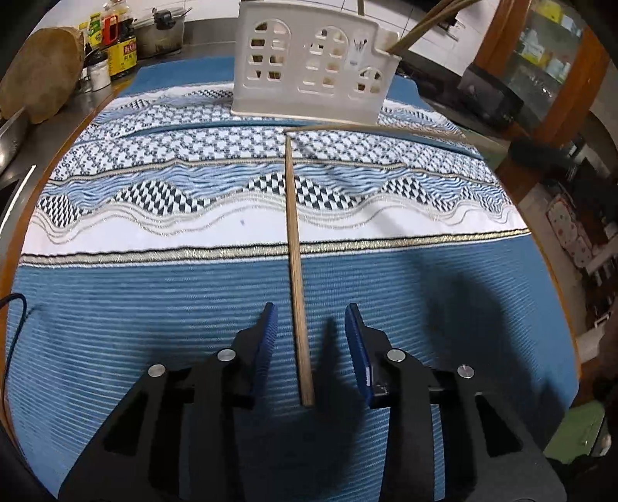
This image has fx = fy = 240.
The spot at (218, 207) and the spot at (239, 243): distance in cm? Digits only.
3.7
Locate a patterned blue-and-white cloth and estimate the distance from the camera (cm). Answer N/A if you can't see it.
(155, 278), 13.1cm
